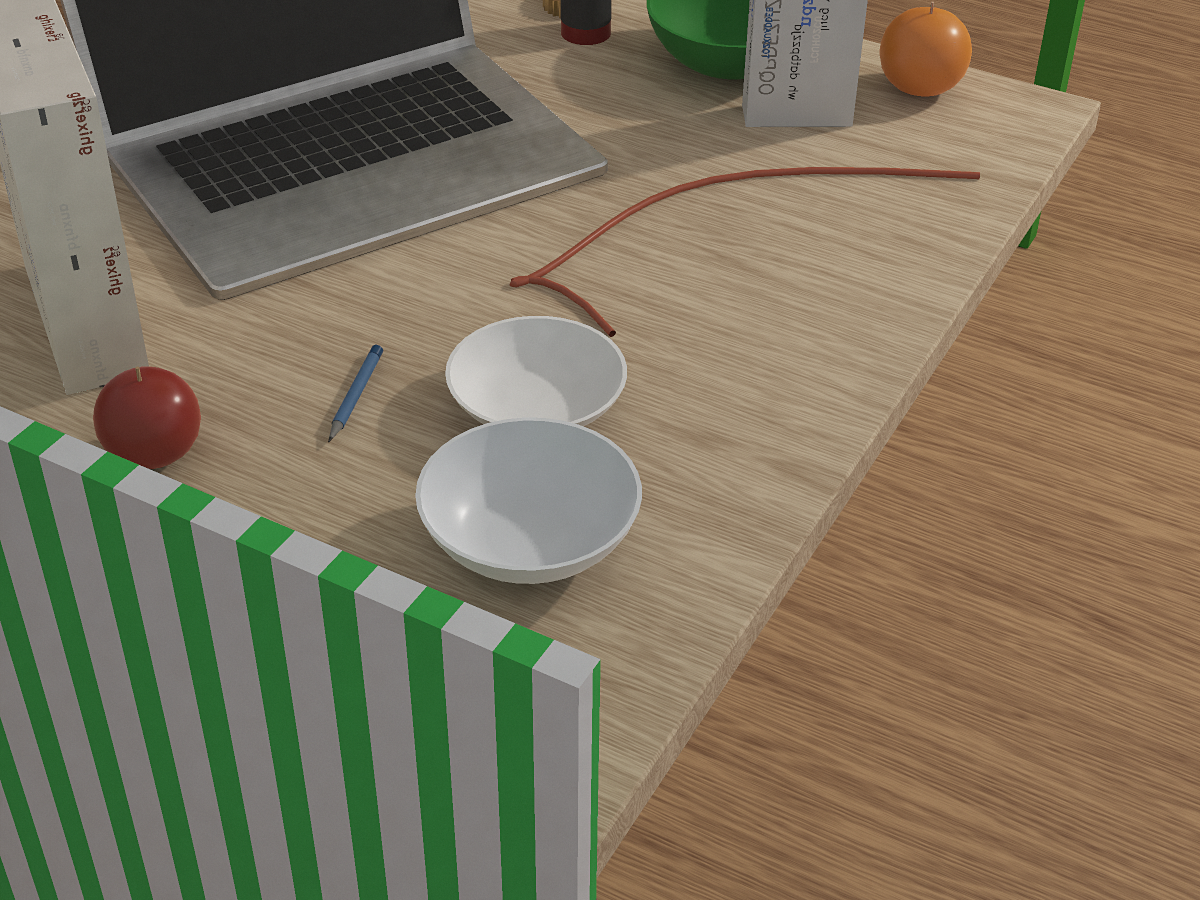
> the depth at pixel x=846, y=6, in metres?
1.41 metres
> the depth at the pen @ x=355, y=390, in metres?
1.20 metres
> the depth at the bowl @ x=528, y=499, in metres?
1.13 metres
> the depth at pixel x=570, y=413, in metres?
1.19 metres
